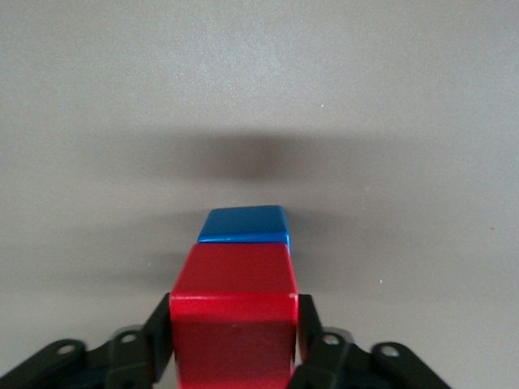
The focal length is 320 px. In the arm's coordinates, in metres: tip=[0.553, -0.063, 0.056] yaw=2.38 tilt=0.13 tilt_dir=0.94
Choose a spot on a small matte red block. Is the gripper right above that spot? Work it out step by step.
Small matte red block: at (233, 303)
Where the gripper would land: (241, 309)
Offset right in the image ~ -0.001 m
Offset up in the image ~ 0.027 m
Image right, in the arm's axes = (cos(yaw), sin(yaw)) = (cos(2.38), sin(2.38)) = (-0.724, 0.690)
Image up, in the arm's axes = (-sin(yaw), cos(yaw)) = (-0.690, -0.724)
Move = offset right * image right + offset up * image up = -0.001 * (-0.724, 0.690) + 0.027 * (-0.690, -0.724) = (-0.018, -0.020) m
Target = tip + move = (0.553, -0.063) + (-0.018, -0.020) = (0.535, -0.083) m
Distance to move = sqrt((-0.018)**2 + (-0.020)**2) = 0.027 m
Lined up (within 0.02 m)? 0.027 >= 0.02, so no
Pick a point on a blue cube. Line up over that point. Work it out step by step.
Blue cube: at (244, 224)
Where the gripper would land: (241, 309)
Offset right in the image ~ 0.002 m
Offset up in the image ~ 0.037 m
Image right, in the arm's axes = (cos(yaw), sin(yaw)) = (cos(2.38), sin(2.38)) = (-0.724, 0.690)
Image up, in the arm's axes = (-sin(yaw), cos(yaw)) = (-0.690, -0.724)
Move = offset right * image right + offset up * image up = 0.002 * (-0.724, 0.690) + 0.037 * (-0.690, -0.724) = (-0.027, -0.025) m
Target = tip + move = (0.553, -0.063) + (-0.027, -0.025) = (0.526, -0.088) m
Distance to move = sqrt((-0.027)**2 + (-0.025)**2) = 0.037 m
Lined up already (within 0.02 m)? 0.037 >= 0.02, so no
